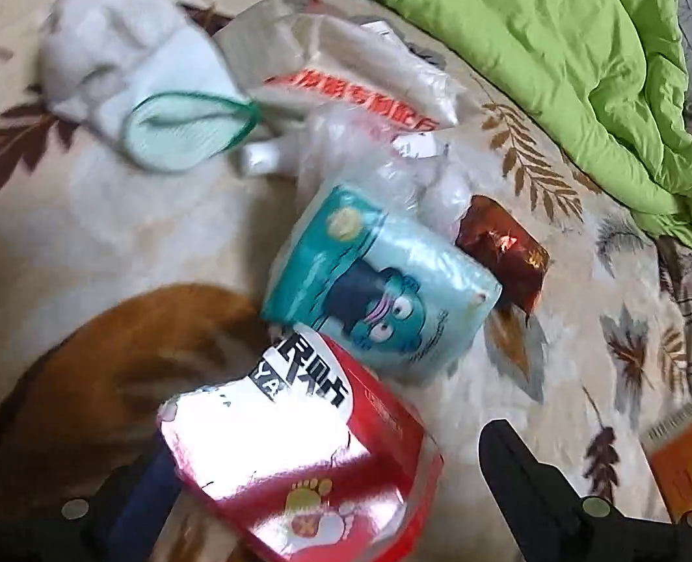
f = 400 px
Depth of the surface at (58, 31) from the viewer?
I'd say 89 millimetres.

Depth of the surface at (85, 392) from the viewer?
I'd say 96 millimetres.

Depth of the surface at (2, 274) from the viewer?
I'd say 93 millimetres.

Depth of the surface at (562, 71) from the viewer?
I'd say 419 millimetres.

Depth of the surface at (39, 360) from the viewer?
I'd say 91 millimetres.

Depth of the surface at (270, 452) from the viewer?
I'd say 96 millimetres.

